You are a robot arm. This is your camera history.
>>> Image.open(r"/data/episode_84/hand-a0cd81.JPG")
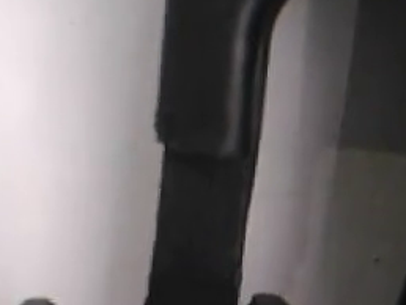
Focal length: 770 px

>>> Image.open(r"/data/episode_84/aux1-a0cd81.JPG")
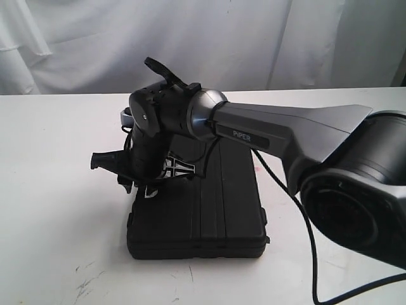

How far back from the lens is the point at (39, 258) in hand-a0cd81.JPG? 5.7 in.
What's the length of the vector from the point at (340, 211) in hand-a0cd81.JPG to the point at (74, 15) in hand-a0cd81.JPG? 2.3 in.
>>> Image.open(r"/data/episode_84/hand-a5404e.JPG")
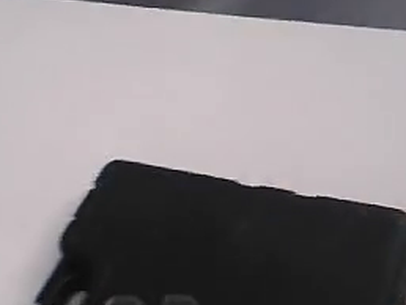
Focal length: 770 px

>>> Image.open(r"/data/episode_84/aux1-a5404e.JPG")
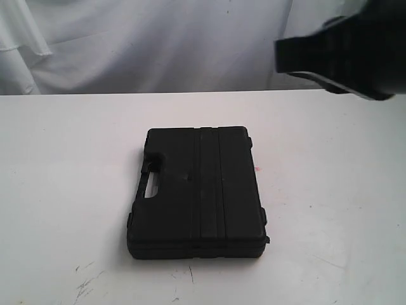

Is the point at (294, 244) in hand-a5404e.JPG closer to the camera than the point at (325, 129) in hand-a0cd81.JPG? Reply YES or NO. NO.
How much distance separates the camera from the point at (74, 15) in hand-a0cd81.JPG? 5.5 in.
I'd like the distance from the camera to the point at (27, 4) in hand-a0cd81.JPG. 5.6 in.
